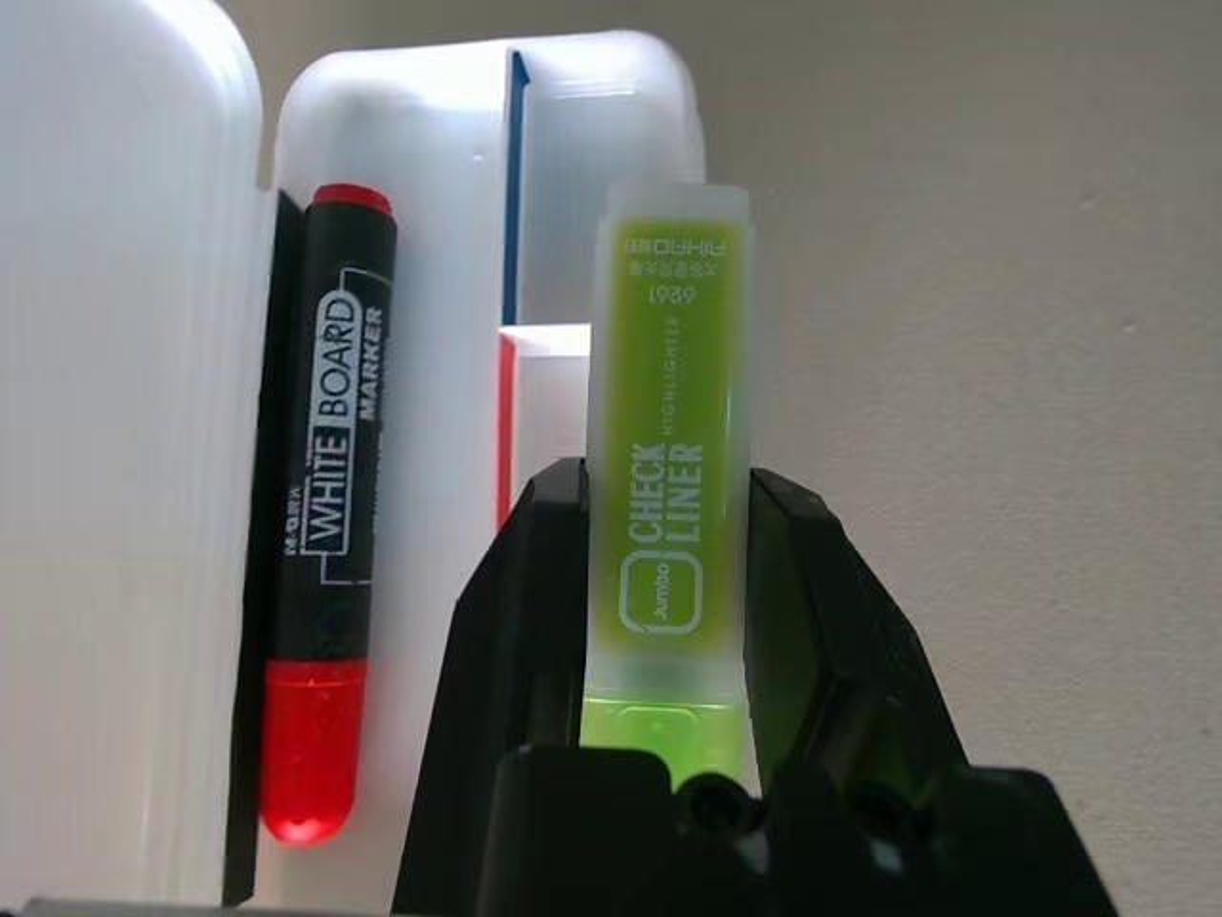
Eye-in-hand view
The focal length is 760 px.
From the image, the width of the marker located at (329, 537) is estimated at 1.6 centimetres.
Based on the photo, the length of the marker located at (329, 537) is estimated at 12.6 centimetres.
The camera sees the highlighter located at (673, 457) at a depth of 10.6 centimetres.
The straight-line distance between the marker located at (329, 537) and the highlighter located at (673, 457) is 7.1 centimetres.
